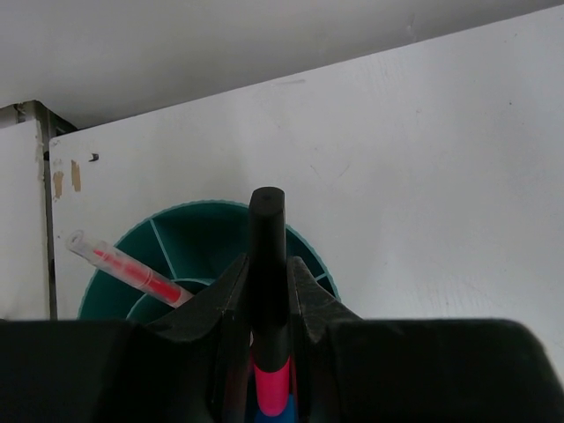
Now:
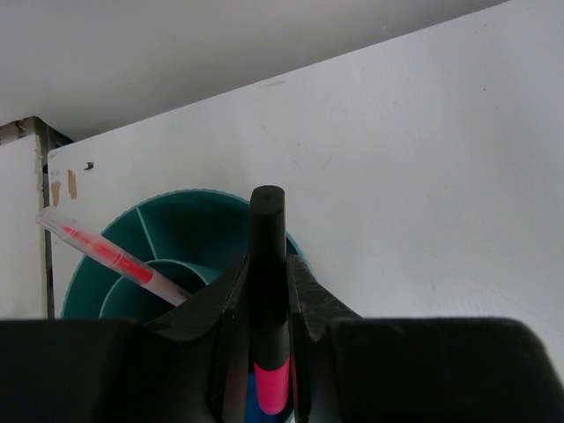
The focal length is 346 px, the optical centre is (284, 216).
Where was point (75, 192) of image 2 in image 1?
[79, 184]
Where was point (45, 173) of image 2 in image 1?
[46, 161]
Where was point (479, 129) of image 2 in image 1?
[502, 145]
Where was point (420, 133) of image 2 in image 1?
[442, 145]
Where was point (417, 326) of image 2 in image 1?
on the gripper
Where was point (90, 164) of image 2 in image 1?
[95, 155]
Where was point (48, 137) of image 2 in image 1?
[48, 122]
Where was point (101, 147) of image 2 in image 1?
[107, 138]
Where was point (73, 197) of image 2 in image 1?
[77, 190]
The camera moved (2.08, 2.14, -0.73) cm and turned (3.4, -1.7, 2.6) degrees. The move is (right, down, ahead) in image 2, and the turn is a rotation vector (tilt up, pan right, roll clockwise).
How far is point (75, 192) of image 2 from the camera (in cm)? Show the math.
Same point in image 1: (79, 184)
Lens distortion: small
Without the rotation = (79, 184) rotated by (-3.4, 1.7, -2.6) degrees = (92, 214)
Disparity in y = 214 - 192 = 22 px
Pixels from centre = 214 - 216 = -2 px
Depth = (focal length * move down - pixels from centre * move ahead) / disparity = (346 * 2.14 - (-2) * (-0.73)) / 22 = (740.44 - 1.46) / 22 = 738.98 / 22 = 33.6 cm
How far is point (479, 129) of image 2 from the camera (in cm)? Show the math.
Same point in image 1: (502, 145)
Lens distortion: small
Without the rotation = (502, 145) rotated by (-3.4, 1.7, -2.6) degrees = (511, 155)
Disparity in x = 511 - 479 = 32 px
Pixels from centre = 511 - 284 = 227 px
Depth = (focal length * move right - pixels from centre * move ahead) / disparity = (346 * 2.08 - 227 * (-0.73)) / 32 = (719.68 - (-165.71)) / 32 = 885.39 / 32 = 27.7 cm
